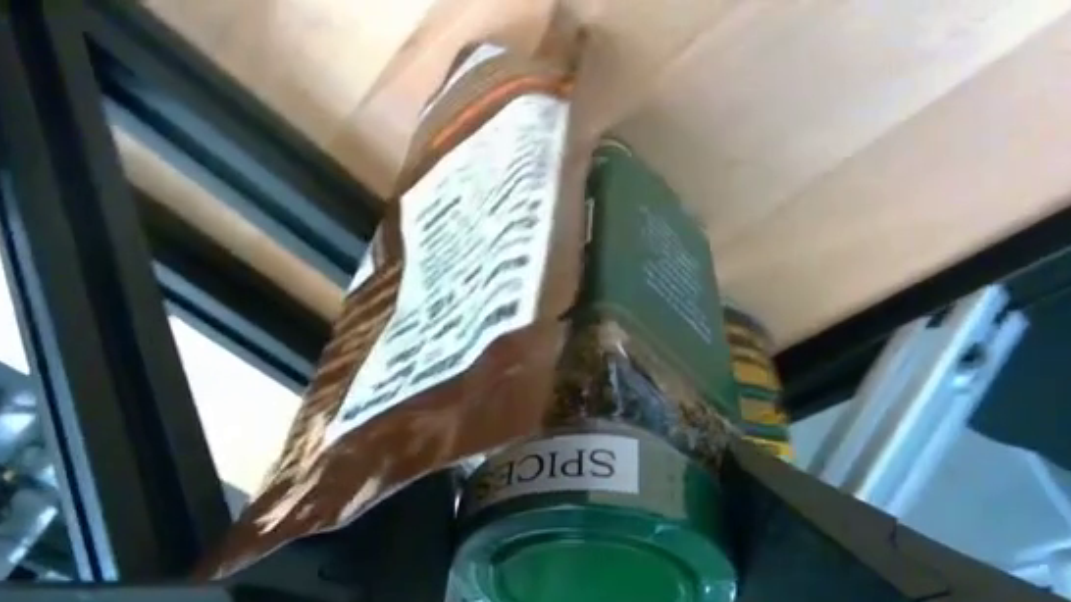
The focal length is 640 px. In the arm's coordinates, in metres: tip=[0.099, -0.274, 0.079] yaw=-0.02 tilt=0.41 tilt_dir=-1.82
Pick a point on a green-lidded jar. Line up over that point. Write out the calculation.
Green-lidded jar: pixel (591, 559)
Going straight down, the gripper lands at: (570, 469)
Gap right in the picture ~ 0.004 m
Gap up in the picture ~ 0.004 m
Picture right, in the arm's axes = (cos(yaw), sin(yaw)) = (cos(-0.02), sin(-0.02)) = (1.000, -0.020)
Picture up, in the arm's axes = (-sin(yaw), cos(yaw)) = (0.020, 1.000)
Move = gap right * picture right + gap up * picture up = 0.004 * (1.000, -0.020) + 0.004 * (0.020, 1.000) = (0.004, 0.004) m
Goal = tip + move = (0.099, -0.274) + (0.004, 0.004) = (0.103, -0.270) m
Length of the move = sqrt(0.004**2 + 0.004**2) = 0.006 m
Lined up already (within 0.02 m)? 0.006 < 0.02, so yes
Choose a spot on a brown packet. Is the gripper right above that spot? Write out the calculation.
Brown packet: pixel (438, 363)
Going straight down, the gripper lands at: (570, 469)
Gap right in the picture ~ -0.019 m
Gap up in the picture ~ 0.031 m
Picture right, in the arm's axes = (cos(yaw), sin(yaw)) = (cos(-0.02), sin(-0.02)) = (1.000, -0.020)
Picture up, in the arm's axes = (-sin(yaw), cos(yaw)) = (0.020, 1.000)
Move = gap right * picture right + gap up * picture up = -0.019 * (1.000, -0.020) + 0.031 * (0.020, 1.000) = (-0.018, 0.031) m
Goal = tip + move = (0.099, -0.274) + (-0.018, 0.031) = (0.081, -0.243) m
Length of the move = sqrt((-0.018)**2 + 0.031**2) = 0.036 m
Lined up (within 0.02 m)? 0.036 >= 0.02, so no
